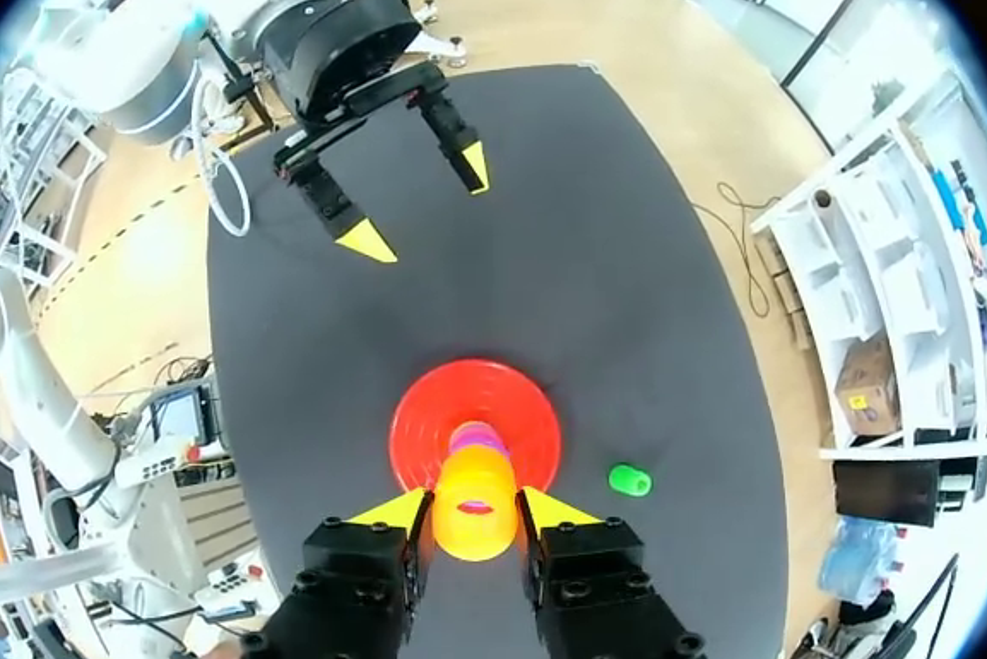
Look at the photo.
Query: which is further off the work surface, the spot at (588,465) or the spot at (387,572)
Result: the spot at (387,572)
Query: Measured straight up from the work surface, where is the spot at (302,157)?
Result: 21.2 cm
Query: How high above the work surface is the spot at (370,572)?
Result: 28.1 cm
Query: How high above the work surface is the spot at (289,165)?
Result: 21.3 cm
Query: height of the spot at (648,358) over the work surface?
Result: 0.0 cm
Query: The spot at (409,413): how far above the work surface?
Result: 2.0 cm
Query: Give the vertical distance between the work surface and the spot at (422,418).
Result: 2.1 cm
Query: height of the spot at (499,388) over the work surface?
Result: 2.1 cm
